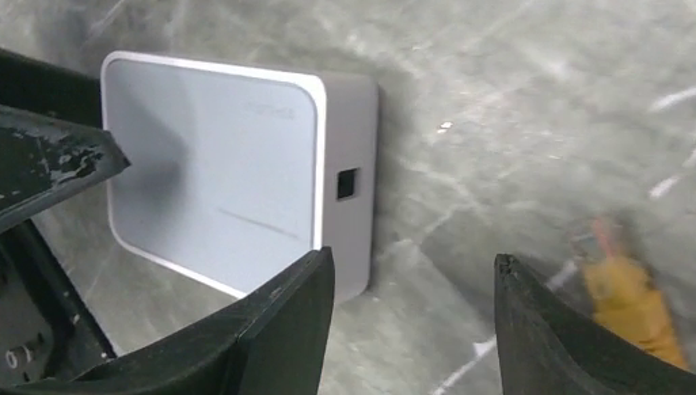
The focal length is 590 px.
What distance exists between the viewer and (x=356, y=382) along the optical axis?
19.6 cm

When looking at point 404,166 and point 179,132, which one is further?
point 179,132

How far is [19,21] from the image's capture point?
292 millimetres

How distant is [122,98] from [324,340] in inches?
4.58

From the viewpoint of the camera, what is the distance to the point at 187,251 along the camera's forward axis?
19.8cm

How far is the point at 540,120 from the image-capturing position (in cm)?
13.6

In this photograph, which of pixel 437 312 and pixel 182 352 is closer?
pixel 182 352

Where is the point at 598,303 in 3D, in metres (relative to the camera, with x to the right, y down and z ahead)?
(0.060, 0.025, 0.133)

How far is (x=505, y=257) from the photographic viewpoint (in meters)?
0.14

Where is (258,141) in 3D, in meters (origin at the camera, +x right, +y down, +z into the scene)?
(-0.024, -0.015, 0.167)

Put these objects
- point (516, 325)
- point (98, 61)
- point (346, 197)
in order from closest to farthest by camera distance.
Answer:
point (516, 325)
point (346, 197)
point (98, 61)

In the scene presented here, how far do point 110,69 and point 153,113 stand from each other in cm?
2.6

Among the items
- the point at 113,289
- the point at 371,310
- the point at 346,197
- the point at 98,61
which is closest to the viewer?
the point at 346,197

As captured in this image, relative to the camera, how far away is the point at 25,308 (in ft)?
1.06

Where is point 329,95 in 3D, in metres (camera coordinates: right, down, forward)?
(-0.004, -0.026, 0.150)

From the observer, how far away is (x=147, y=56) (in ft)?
0.64

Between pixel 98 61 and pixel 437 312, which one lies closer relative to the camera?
pixel 437 312

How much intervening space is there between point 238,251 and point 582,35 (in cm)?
11.4

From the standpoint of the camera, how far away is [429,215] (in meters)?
0.16

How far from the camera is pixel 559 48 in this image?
12.9 cm

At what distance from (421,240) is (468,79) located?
4.8 cm

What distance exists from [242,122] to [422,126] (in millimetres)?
51

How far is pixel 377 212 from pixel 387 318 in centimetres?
3.3
